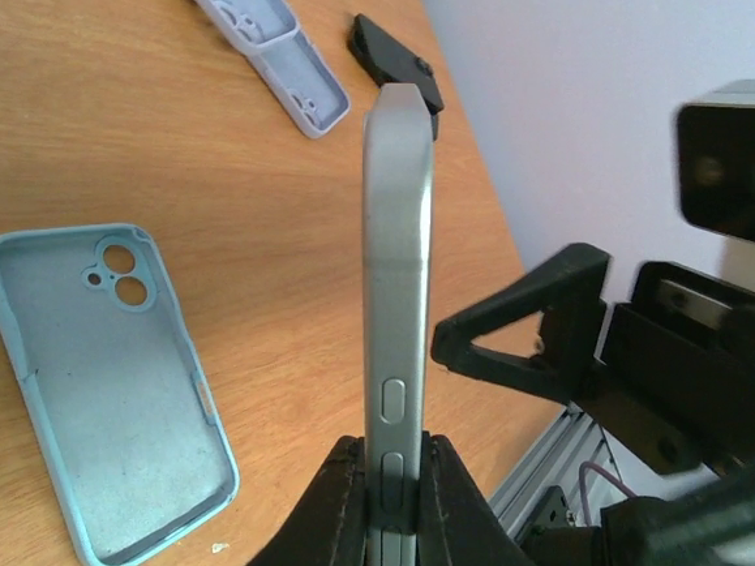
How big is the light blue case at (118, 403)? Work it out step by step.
True span ≈ 15.2 cm
Endpoints: (58, 228), (168, 545)
Apparent span = √((168 - 58)² + (545 - 228)²) = 336 px
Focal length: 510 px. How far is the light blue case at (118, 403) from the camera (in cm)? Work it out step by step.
Depth = focal length · true span / apparent span = 510 · 15.2 / 336 = 23.1 cm
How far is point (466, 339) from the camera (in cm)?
17.9
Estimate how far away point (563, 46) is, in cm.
67.5
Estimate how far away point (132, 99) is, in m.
0.298
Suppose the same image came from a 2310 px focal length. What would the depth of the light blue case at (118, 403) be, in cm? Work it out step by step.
Depth = focal length · true span / apparent span = 2310 · 15.2 / 336 = 104.5 cm
